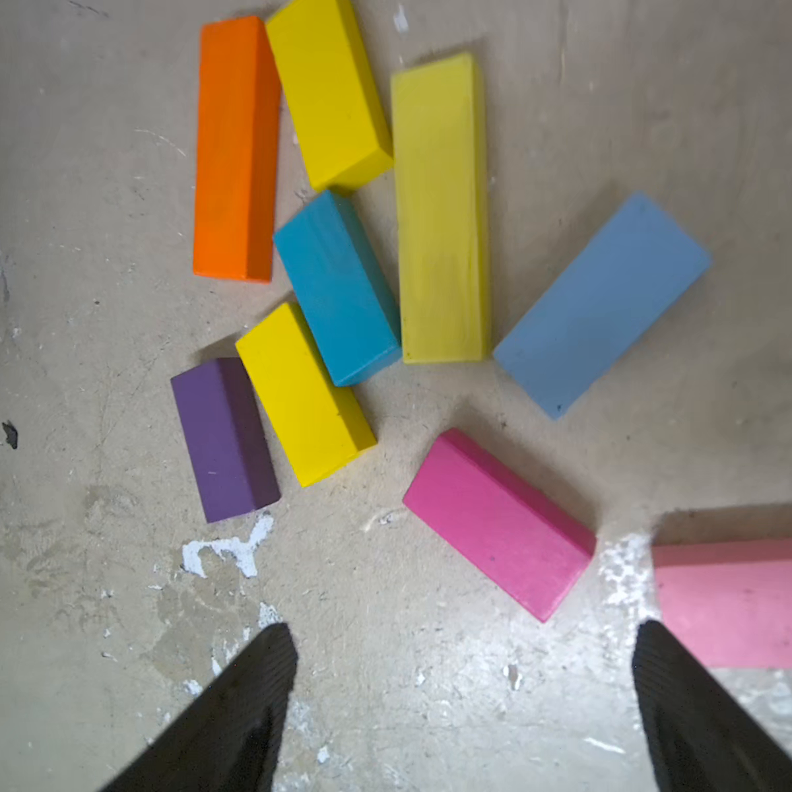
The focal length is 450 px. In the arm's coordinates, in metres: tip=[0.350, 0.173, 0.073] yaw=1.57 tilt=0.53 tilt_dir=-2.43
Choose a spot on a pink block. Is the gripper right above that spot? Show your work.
Pink block: pixel (477, 504)
Going straight down, the gripper lands at: (518, 553)
Gap right in the picture ≈ -0.014 m
Gap up in the picture ≈ 0.013 m
Picture right, in the arm's axes = (cos(yaw), sin(yaw)) = (cos(1.57), sin(1.57)) = (0.001, 1.000)
Picture up, in the arm's axes = (-sin(yaw), cos(yaw)) = (-1.000, 0.001)
Move = gap right × picture right + gap up × picture up = -0.014 × (0.001, 1.000) + 0.013 × (-1.000, 0.001) = (-0.013, -0.014) m
New position = tip + move = (0.350, 0.173) + (-0.013, -0.014) = (0.337, 0.159) m
Length of the move = √((-0.013)² + (-0.014)²) = 0.019 m
Lined up (within 0.02 m)? 0.019 < 0.02, so yes
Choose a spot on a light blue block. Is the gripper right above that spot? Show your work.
Light blue block: pixel (640, 262)
Going straight down, the gripper lands at: (518, 553)
Gap right in the picture ≈ 0.033 m
Gap up in the picture ≈ 0.083 m
Picture right, in the arm's axes = (cos(yaw), sin(yaw)) = (cos(1.57), sin(1.57)) = (0.001, 1.000)
Picture up, in the arm's axes = (-sin(yaw), cos(yaw)) = (-1.000, 0.001)
Move = gap right × picture right + gap up × picture up = 0.033 × (0.001, 1.000) + 0.083 × (-1.000, 0.001) = (-0.083, 0.033) m
New position = tip + move = (0.350, 0.173) + (-0.083, 0.033) = (0.267, 0.206) m
Length of the move = √((-0.083)² + 0.033²) = 0.089 m
Lined up (within 0.02 m)? 0.089 ≥ 0.02, so no
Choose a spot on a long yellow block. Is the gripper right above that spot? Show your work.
Long yellow block: pixel (323, 430)
Going straight down, the gripper lands at: (518, 553)
Gap right in the picture ≈ -0.073 m
Gap up in the picture ≈ 0.032 m
Picture right, in the arm's axes = (cos(yaw), sin(yaw)) = (cos(1.57), sin(1.57)) = (0.001, 1.000)
Picture up, in the arm's axes = (-sin(yaw), cos(yaw)) = (-1.000, 0.001)
Move = gap right × picture right + gap up × picture up = -0.073 × (0.001, 1.000) + 0.032 × (-1.000, 0.001) = (-0.032, -0.073) m
New position = tip + move = (0.350, 0.173) + (-0.032, -0.073) = (0.318, 0.100) m
Length of the move = √((-0.032)² + (-0.073)²) = 0.080 m
Lined up (within 0.02 m)? 0.080 ≥ 0.02, so no
